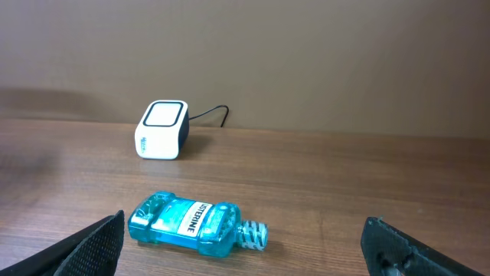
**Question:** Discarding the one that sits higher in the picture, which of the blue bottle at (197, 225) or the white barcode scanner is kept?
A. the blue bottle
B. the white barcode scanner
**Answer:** A

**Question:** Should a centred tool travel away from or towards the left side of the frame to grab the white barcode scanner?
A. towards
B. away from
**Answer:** A

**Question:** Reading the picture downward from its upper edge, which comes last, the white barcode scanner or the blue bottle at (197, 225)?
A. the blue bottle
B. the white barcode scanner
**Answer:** A

